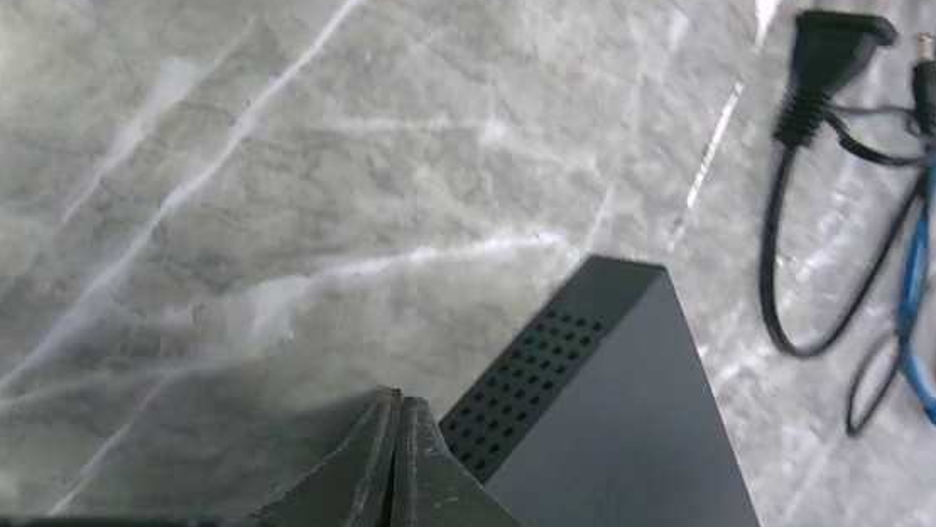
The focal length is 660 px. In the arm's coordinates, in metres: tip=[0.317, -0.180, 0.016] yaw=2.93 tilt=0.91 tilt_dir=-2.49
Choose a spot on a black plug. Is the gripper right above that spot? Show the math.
Black plug: pixel (838, 43)
Going straight down, the gripper lands at: (387, 405)
Error right in the image ≈ 0.163 m
Error up in the image ≈ 0.095 m
Image right, in the arm's axes = (cos(yaw), sin(yaw)) = (cos(2.93), sin(2.93)) = (-0.978, 0.210)
Image up, in the arm's axes = (-sin(yaw), cos(yaw)) = (-0.210, -0.978)
Move = error right × image right + error up × image up = 0.163 × (-0.978, 0.210) + 0.095 × (-0.210, -0.978) = (-0.179, -0.059) m
Goal = tip + move = (0.317, -0.180) + (-0.179, -0.059) = (0.138, -0.239) m
Length of the move = √((-0.179)² + (-0.059)²) = 0.188 m
Lined up (within 0.02 m)? 0.188 ≥ 0.02, so no
